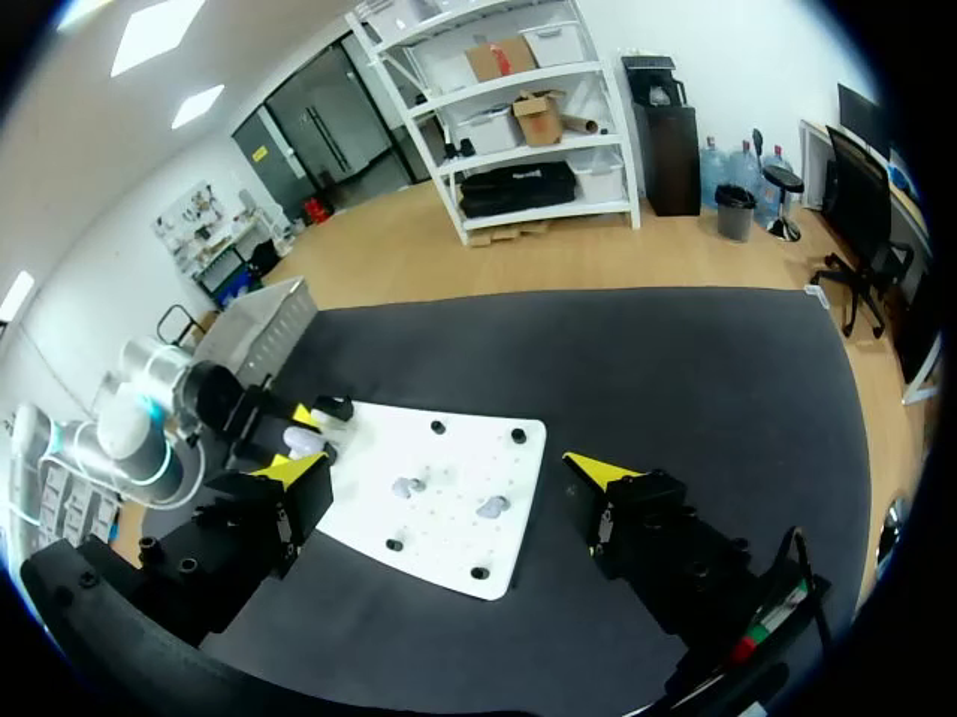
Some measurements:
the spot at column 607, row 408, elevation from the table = 0 mm
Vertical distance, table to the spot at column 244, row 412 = 93 mm
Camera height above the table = 257 mm
